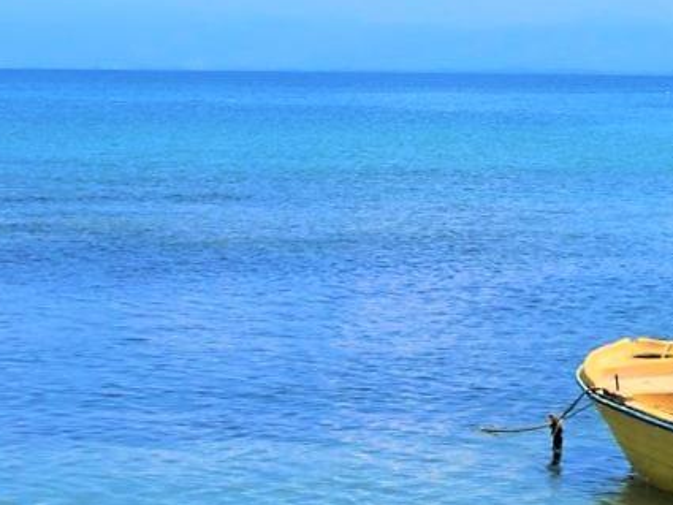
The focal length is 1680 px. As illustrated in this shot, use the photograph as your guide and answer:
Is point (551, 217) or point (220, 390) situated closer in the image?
point (220, 390)

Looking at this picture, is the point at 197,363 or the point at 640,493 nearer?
the point at 640,493

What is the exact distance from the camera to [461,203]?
54.4 m

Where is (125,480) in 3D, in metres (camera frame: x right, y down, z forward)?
(-2.36, 2.57, 19.56)

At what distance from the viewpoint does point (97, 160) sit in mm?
74947

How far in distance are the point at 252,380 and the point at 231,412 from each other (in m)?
2.16

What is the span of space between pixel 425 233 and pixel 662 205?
1155 centimetres

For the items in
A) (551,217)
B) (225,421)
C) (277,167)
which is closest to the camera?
(225,421)

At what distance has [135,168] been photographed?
69.9 metres

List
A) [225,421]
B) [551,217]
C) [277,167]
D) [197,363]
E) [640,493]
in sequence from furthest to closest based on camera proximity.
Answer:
[277,167] → [551,217] → [197,363] → [225,421] → [640,493]

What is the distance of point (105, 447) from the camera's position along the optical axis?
21179 millimetres

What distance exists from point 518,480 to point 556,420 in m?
1.28

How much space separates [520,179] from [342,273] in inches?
1141

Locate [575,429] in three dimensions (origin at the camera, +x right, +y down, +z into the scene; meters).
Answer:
(3.10, 2.31, 21.82)

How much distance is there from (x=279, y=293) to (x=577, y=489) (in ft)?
51.1

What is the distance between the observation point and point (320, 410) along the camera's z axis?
76.0 ft

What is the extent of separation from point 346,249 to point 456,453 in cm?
2102

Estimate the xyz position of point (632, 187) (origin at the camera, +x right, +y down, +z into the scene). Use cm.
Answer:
(1078, -235, 6068)

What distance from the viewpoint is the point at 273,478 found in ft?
64.3

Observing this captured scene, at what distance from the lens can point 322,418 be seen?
74.4ft

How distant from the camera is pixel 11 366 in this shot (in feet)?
86.2

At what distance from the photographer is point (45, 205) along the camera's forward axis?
173 ft

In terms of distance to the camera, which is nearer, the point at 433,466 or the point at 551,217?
the point at 433,466
